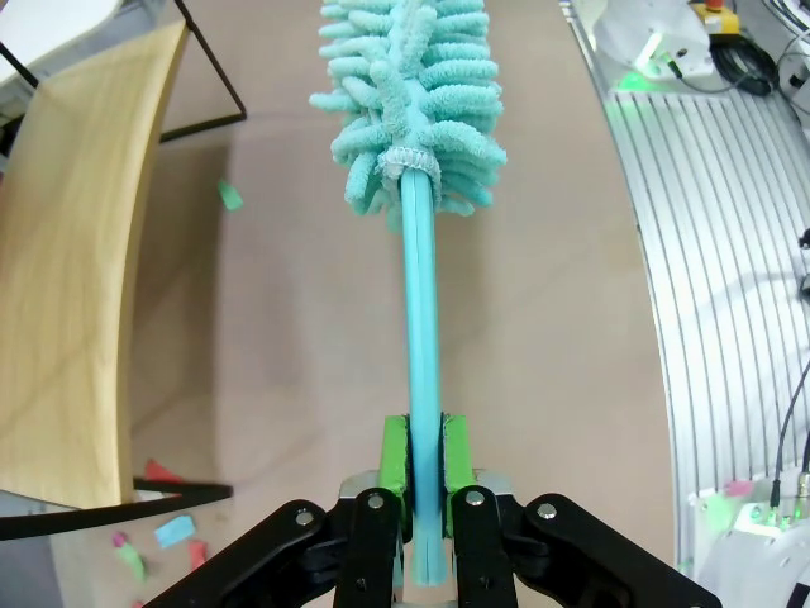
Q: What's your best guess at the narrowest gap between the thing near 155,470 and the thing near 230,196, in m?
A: 0.263
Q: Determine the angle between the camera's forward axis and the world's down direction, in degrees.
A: 16
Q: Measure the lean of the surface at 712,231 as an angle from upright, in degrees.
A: 90
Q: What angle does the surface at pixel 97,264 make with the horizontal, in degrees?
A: 0
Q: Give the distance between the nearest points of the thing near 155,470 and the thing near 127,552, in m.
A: 0.077
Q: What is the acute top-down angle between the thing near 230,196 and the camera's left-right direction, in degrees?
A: 57
